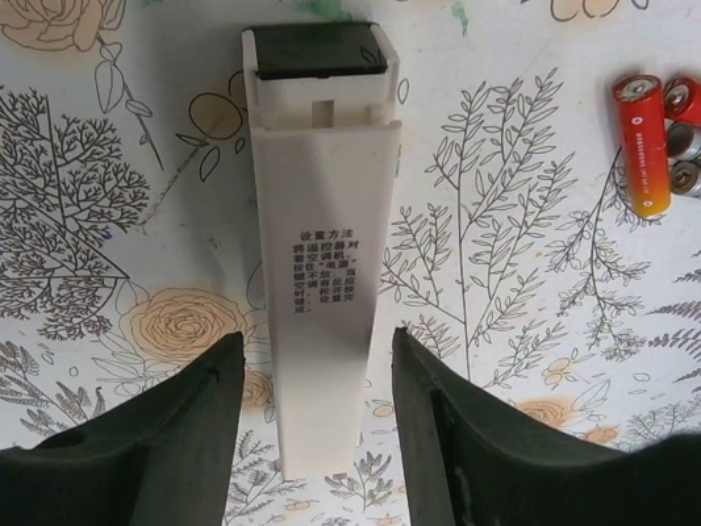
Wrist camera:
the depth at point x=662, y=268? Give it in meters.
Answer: 0.188 meters
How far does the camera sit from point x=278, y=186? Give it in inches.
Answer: 4.1 inches
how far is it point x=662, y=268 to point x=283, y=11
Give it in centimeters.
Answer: 15.8 centimeters
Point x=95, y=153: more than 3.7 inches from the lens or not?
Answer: yes
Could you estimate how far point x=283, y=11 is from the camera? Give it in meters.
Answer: 0.108 meters
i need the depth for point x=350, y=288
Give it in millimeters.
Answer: 128 millimeters
